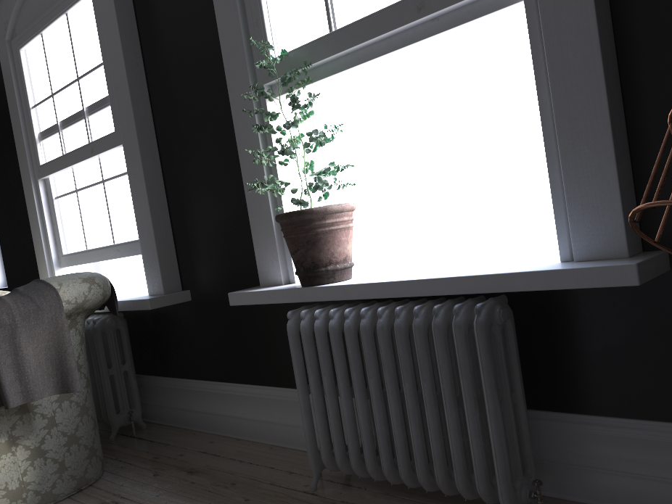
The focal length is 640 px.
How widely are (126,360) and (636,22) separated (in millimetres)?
3553

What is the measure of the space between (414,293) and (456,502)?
0.86 metres

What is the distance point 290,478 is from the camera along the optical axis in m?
3.07

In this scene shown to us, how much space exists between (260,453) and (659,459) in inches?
79.8

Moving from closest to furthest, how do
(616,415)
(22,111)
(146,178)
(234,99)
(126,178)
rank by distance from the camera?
(616,415) < (234,99) < (146,178) < (126,178) < (22,111)

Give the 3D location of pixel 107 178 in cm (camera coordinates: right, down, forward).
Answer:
(-160, -52, 448)

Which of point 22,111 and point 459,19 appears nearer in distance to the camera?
point 459,19

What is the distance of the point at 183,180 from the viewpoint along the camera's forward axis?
12.8ft

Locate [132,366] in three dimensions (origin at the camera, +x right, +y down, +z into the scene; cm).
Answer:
(-138, 78, 431)

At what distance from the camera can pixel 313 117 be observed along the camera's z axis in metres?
3.52

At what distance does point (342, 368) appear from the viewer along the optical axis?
2683 mm

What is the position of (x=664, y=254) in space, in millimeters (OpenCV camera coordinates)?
(1057, 10, 2094)

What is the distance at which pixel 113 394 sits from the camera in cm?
430

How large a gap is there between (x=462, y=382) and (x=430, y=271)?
0.57 m

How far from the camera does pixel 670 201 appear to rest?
0.63 m

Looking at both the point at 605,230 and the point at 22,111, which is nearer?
the point at 605,230

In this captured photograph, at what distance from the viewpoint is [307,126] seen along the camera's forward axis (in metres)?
3.48

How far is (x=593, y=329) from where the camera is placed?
7.63 feet

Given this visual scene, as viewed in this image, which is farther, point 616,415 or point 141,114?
point 141,114

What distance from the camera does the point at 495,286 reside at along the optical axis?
7.33 feet

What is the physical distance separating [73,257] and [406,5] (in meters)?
3.48

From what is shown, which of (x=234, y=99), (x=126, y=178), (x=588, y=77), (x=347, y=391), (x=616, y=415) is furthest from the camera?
(x=126, y=178)

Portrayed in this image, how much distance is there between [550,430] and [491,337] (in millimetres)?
513
